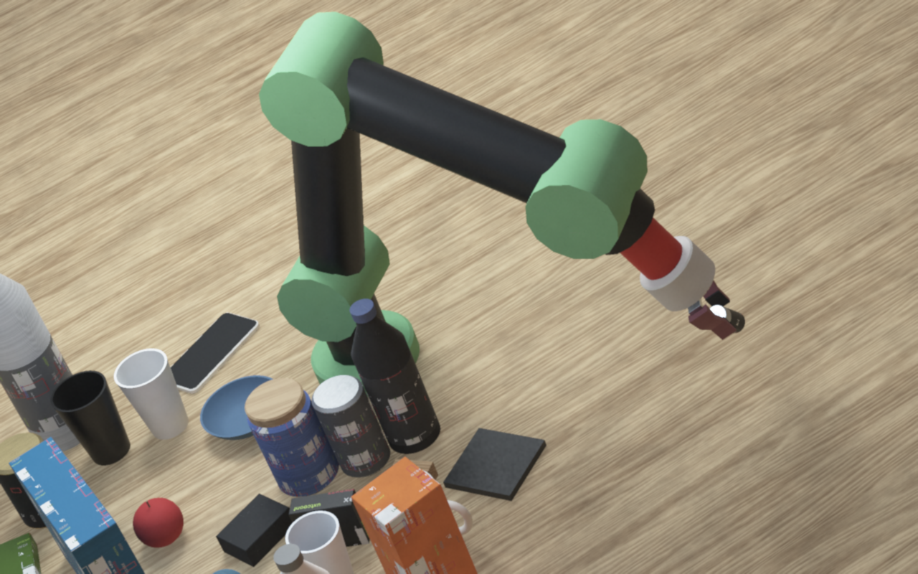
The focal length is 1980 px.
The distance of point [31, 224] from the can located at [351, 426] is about 0.95 m.
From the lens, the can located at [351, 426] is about 2.42 m away.
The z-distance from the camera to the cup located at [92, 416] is 2.57 m.
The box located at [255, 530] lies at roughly 2.41 m from the camera.
